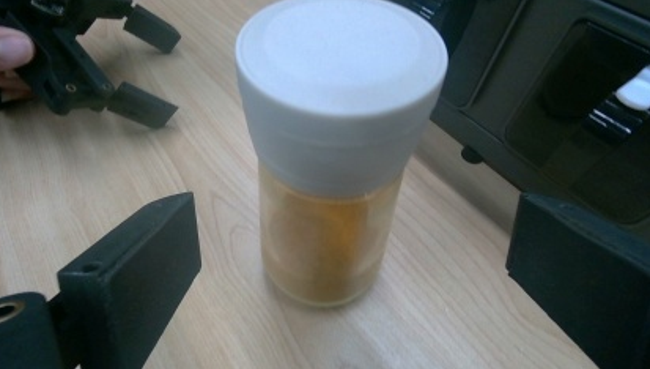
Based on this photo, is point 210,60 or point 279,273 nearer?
point 279,273

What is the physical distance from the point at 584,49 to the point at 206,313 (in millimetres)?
200

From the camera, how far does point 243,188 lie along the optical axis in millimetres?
202

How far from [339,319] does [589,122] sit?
0.470 feet

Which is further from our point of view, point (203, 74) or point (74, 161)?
point (203, 74)

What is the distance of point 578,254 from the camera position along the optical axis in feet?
0.238

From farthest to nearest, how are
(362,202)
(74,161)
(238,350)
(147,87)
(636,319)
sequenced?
(147,87), (74,161), (238,350), (362,202), (636,319)

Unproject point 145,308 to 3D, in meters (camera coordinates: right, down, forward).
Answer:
(-0.036, 0.025, 0.069)

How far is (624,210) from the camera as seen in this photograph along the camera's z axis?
159mm

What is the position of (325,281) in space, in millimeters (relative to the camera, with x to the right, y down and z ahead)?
(0, 40, 143)

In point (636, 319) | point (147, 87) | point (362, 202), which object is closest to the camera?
point (636, 319)

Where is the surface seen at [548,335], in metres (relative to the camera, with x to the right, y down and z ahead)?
(0.104, 0.070, 0.159)

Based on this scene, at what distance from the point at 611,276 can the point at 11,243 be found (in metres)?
0.253

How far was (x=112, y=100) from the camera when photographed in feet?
0.686

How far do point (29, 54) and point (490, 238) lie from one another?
0.264m

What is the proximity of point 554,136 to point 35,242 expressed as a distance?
275 millimetres

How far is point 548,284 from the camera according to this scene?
81mm

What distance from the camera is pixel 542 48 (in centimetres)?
15.4

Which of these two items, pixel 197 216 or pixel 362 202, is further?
pixel 197 216

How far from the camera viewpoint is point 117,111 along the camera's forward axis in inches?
8.49

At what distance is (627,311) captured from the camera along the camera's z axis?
0.063 m

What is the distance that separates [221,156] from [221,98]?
0.194 ft

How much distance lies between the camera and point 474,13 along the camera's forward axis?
0.566 feet
